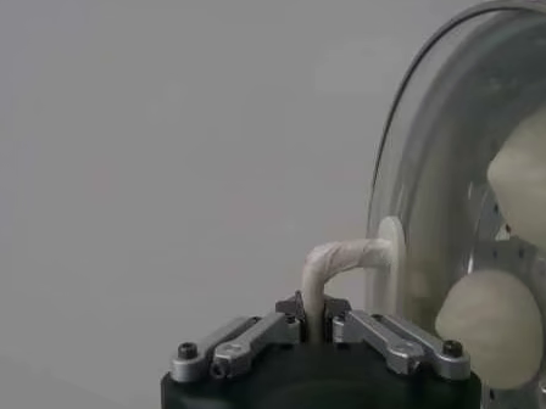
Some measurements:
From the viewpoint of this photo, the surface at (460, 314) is 26.1 cm away.
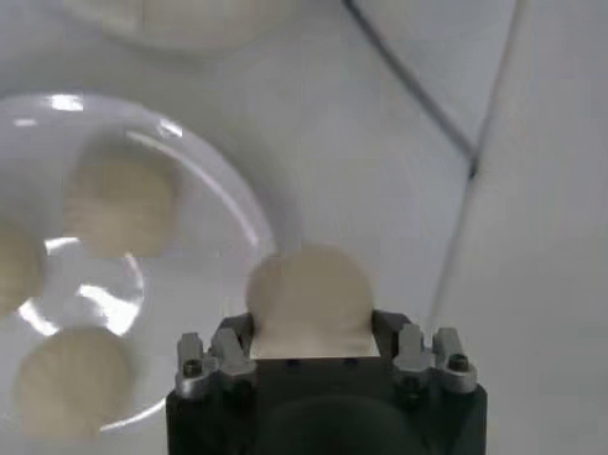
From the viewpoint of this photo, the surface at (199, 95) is 36.4 cm away.
